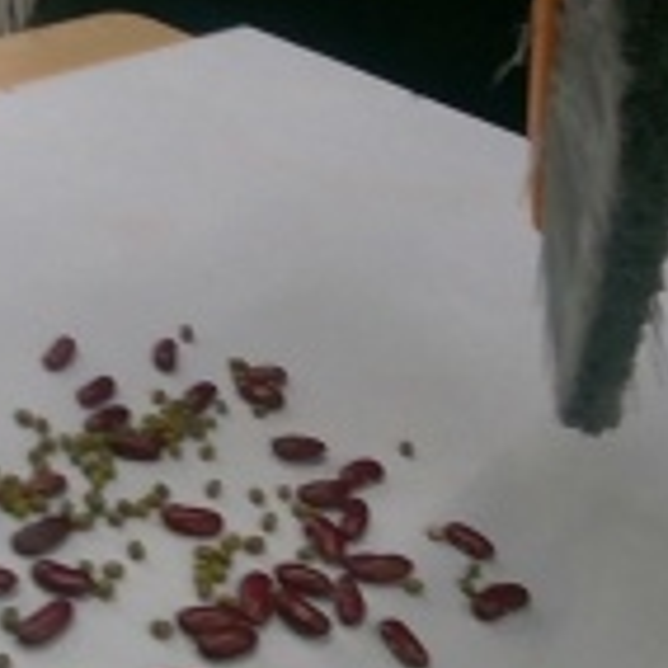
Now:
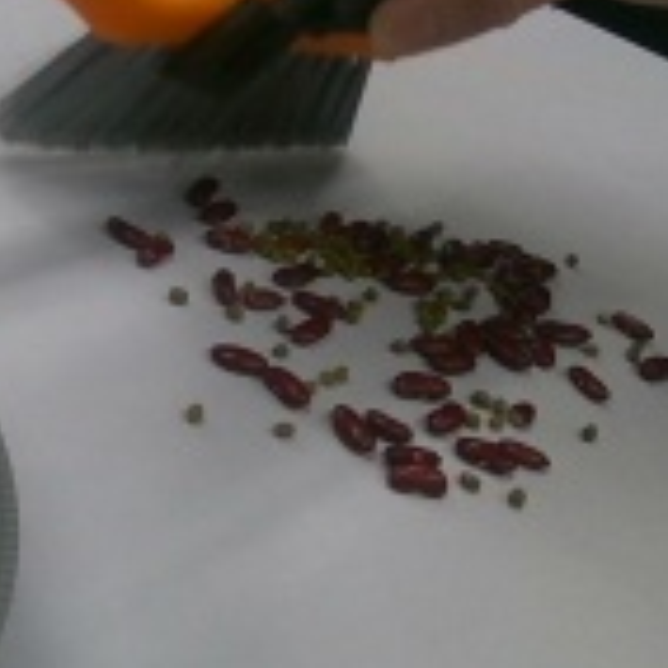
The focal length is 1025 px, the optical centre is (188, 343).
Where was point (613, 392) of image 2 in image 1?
[436, 649]
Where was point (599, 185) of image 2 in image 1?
[448, 330]
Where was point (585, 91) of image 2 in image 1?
[442, 201]
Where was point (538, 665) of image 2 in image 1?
out of view
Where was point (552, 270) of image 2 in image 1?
[376, 472]
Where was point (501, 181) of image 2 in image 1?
[327, 343]
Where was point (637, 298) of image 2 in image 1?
[482, 492]
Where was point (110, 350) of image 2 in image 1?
out of view
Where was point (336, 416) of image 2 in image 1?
out of view
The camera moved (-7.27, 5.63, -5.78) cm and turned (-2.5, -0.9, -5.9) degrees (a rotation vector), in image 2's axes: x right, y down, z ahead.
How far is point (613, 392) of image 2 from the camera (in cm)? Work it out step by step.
In image 1: (436, 649)
Lens distortion: small
Without the rotation = (436, 649) rotated by (2.5, 0.9, 5.9) degrees = (420, 626)
Parallax in y = 626 - 392 = 234 px
Pixels from centre = 626 - 343 = 283 px
Depth = (focal length * move down - pixels from centre * move ahead) / parallax = (1025 * 5.63 - 283 * (-5.78)) / 234 = (5770.75 - (-1635.74)) / 234 = 7406.49 / 234 = 31.7 cm
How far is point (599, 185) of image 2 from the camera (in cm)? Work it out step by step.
In image 1: (448, 330)
Lens distortion: small
Without the rotation = (448, 330) rotated by (2.5, 0.9, 5.9) degrees = (468, 313)
Parallax in x = 468 - 599 = -131 px
Pixels from centre = 468 - 188 = 280 px
Depth = (focal length * move right - pixels from centre * move ahead) / parallax = (1025 * (-7.27) - 280 * (-5.78)) / (-131) = (-7451.75 - (-1618.4)) / (-131) = -5833.35 / (-131) = 44.5 cm
